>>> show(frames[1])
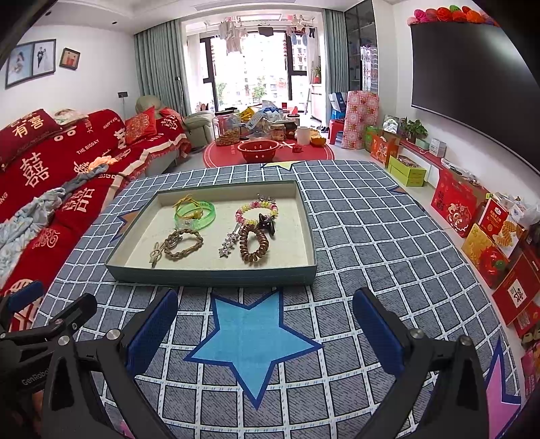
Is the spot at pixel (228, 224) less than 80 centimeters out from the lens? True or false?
true
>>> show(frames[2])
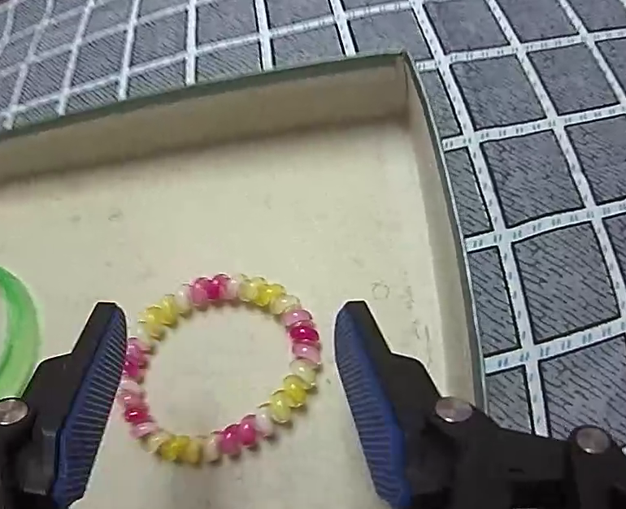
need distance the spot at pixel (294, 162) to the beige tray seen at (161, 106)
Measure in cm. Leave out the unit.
6
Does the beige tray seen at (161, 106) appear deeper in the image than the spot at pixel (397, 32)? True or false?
false
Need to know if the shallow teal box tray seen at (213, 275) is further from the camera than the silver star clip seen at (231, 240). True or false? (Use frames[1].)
false
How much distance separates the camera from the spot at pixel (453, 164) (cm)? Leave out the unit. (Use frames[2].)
19
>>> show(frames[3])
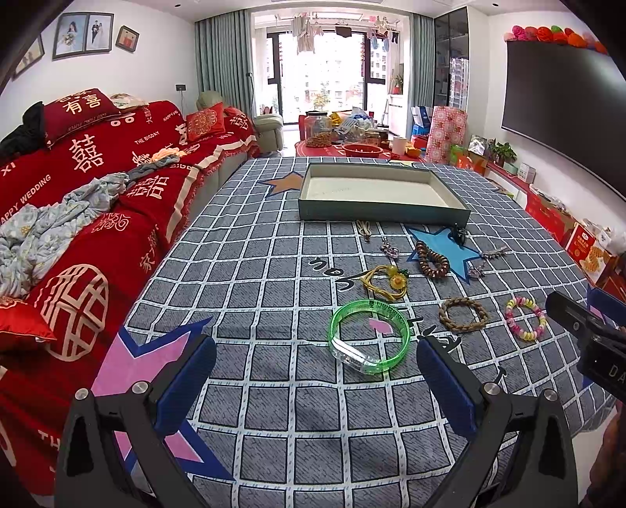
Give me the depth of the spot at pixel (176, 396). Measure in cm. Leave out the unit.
7
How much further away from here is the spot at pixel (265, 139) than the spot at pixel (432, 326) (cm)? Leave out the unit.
213
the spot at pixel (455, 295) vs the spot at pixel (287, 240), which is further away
spot at pixel (287, 240)
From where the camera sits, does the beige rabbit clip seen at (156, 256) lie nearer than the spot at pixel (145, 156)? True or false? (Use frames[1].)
true
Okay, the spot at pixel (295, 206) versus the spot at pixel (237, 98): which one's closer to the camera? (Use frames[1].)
spot at pixel (295, 206)
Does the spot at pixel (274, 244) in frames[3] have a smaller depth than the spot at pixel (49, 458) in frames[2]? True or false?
false
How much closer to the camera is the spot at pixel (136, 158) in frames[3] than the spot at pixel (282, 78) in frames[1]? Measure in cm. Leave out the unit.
252
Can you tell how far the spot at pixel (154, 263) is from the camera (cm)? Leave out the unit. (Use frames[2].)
19
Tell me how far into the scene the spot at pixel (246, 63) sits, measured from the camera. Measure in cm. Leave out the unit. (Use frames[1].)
339
